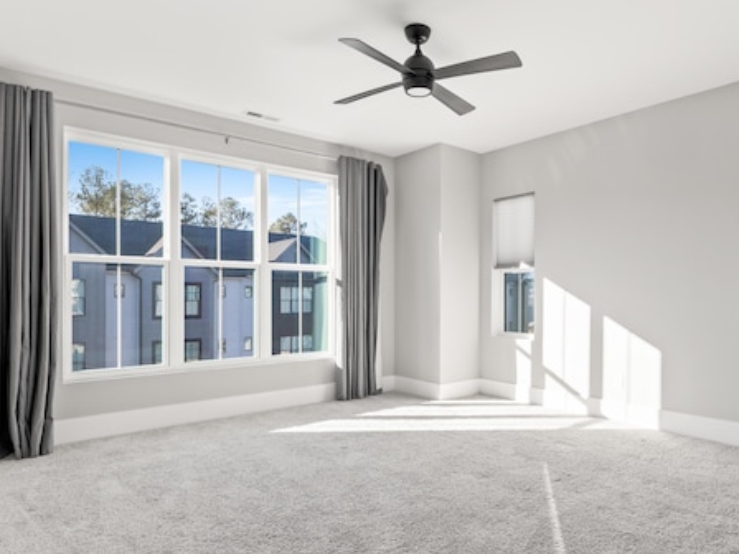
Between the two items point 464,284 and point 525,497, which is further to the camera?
point 464,284

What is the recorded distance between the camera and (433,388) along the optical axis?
19.0ft

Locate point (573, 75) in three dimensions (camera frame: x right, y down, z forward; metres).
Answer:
(1.55, -1.53, 3.87)

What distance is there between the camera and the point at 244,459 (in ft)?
12.5

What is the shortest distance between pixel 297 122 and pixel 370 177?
1126 millimetres

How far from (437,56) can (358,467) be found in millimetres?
2881

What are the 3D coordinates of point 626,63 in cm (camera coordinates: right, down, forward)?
(184, -153, 363)

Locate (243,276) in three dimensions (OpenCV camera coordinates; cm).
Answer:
(-122, 0, 538)

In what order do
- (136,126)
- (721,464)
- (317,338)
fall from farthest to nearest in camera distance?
1. (317,338)
2. (136,126)
3. (721,464)

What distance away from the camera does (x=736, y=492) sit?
9.32 ft

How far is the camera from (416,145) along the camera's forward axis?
592cm

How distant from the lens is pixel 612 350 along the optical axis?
4635mm

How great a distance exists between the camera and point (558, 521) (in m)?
2.57

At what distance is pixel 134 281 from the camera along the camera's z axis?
15.8 ft

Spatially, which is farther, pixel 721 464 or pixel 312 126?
pixel 312 126

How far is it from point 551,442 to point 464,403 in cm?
159

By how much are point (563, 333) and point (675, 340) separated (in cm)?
115

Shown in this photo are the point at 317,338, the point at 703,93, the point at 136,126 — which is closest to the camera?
the point at 703,93

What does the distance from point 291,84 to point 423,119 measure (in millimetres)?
1305

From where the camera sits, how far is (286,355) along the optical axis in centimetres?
560

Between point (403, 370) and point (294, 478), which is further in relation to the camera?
point (403, 370)

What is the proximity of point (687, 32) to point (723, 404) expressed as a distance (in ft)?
8.99

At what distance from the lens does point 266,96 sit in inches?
183
